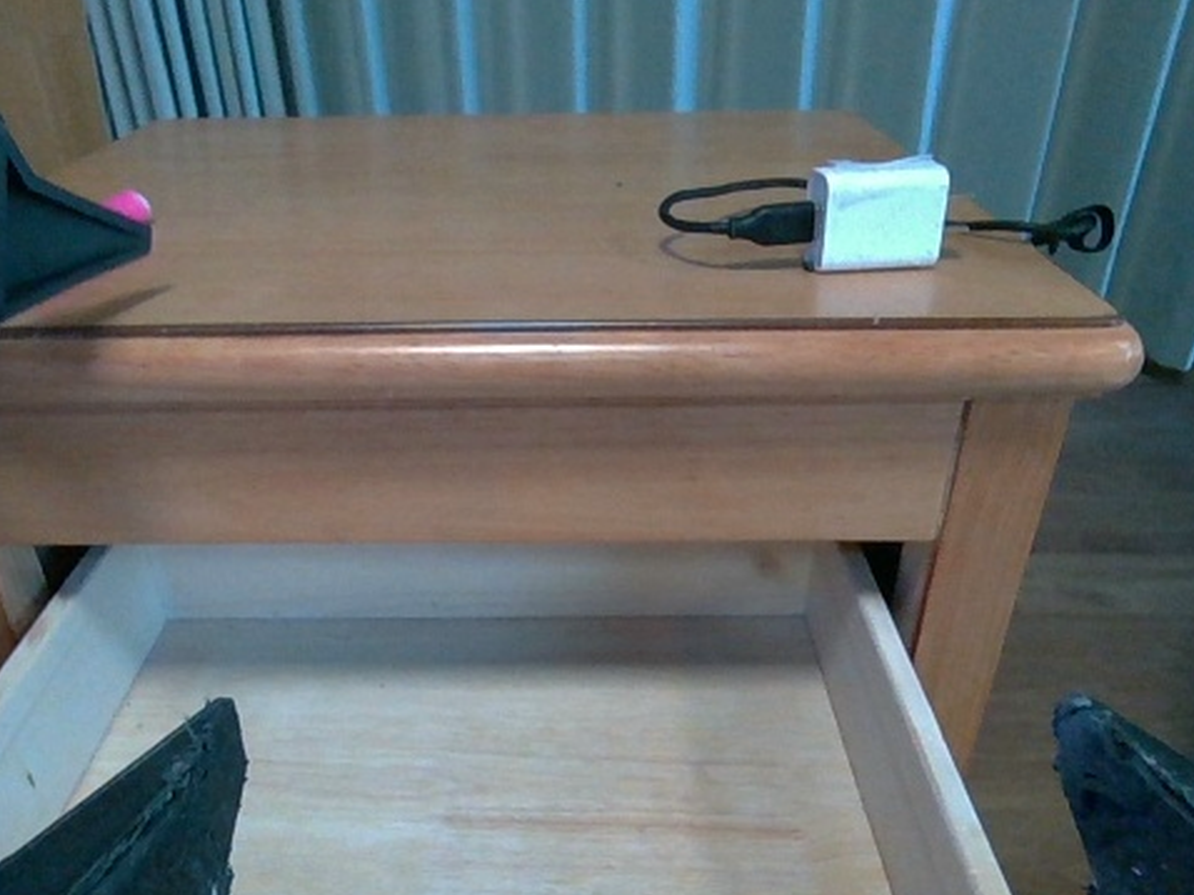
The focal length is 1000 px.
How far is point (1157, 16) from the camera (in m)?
1.080
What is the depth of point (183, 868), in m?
0.085
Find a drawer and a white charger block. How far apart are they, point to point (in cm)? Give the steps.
Drawer: at (605, 816), depth ≈ 40.7 cm
White charger block: at (883, 208), depth ≈ 35.8 cm
Gap in the image plane ≈ 25.4 cm
Depth gap = 40.7 − 35.8 = 4.9 cm
Total distance = √(gap in the image plane² + depth gap²) = √(25.4² + 4.9²) = 25.9 cm
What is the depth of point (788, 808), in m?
0.406
